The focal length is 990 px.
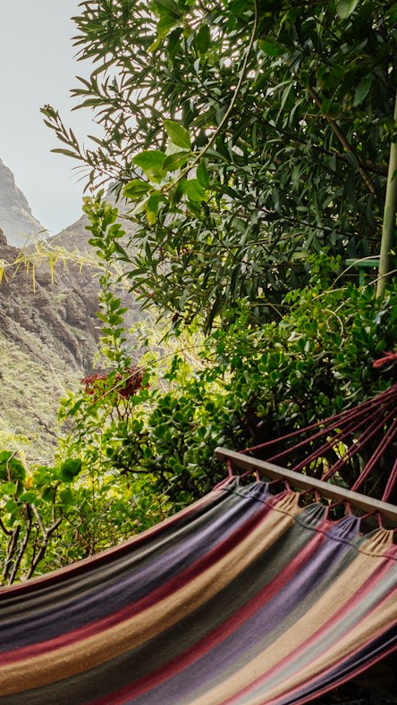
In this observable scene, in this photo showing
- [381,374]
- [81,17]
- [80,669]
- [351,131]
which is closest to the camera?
[80,669]

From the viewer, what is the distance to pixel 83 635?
1601mm

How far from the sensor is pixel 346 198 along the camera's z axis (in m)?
2.85

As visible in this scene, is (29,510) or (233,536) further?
(29,510)

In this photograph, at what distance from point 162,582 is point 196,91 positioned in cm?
183

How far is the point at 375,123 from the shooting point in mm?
2593

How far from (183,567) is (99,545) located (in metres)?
0.81

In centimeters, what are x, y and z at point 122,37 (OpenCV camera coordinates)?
(-26, -109, 333)

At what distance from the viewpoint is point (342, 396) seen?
2.20m

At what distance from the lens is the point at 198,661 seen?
5.26 feet

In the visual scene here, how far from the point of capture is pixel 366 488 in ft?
7.35

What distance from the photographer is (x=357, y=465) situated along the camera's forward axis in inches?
92.6

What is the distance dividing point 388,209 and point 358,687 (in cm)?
101

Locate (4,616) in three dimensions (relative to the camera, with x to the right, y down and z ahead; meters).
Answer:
(-0.30, 0.40, 1.59)

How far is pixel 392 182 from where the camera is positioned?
2.25 m

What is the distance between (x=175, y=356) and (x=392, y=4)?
103 cm

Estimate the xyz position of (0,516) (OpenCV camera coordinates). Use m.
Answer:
(-0.44, 0.36, 2.29)

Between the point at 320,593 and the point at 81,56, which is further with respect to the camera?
the point at 81,56

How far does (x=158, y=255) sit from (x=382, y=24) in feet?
4.45

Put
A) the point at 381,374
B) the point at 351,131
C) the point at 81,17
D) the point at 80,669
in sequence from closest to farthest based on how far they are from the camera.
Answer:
the point at 80,669 → the point at 381,374 → the point at 351,131 → the point at 81,17

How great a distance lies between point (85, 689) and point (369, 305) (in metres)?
1.03

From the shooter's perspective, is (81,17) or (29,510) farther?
(81,17)

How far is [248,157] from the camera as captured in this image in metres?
3.02
